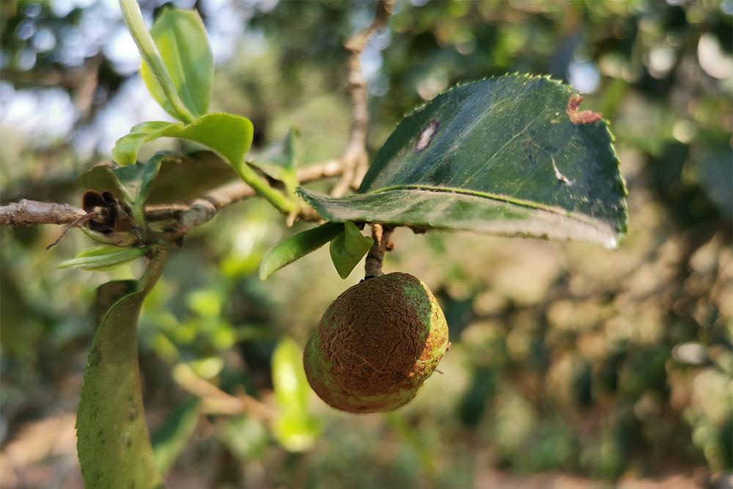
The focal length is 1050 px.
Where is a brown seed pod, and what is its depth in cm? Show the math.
Pixel: (377, 344)
Opposite edges: (321, 397), (431, 293)
Size in the image = √((431 - 321)² + (397 - 293)²) = 151 px
Actual size ≈ 2.9 cm
Distance from the camera = focal length × actual size / size in the image = 1050 × 2.9 / 151 = 20.2 cm
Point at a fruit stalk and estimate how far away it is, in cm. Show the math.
Pixel: (377, 250)
Opposite edges: (370, 278), (385, 224)
Size in the image = √((385 - 370)² + (278 - 224)²) = 56 px
Actual size ≈ 1.1 cm
Distance from the camera = focal length × actual size / size in the image = 1050 × 1.1 / 56 = 20.6 cm
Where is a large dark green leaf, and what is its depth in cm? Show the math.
Pixel: (495, 167)
Opposite edges: (299, 189), (618, 163)
Size in the image = √((618 - 299)² + (189 - 163)²) = 320 px
Actual size ≈ 5.5 cm
Distance from the camera = focal length × actual size / size in the image = 1050 × 5.5 / 320 = 18.0 cm
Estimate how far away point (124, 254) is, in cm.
19.9
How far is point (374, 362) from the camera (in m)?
0.198
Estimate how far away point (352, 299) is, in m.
0.200
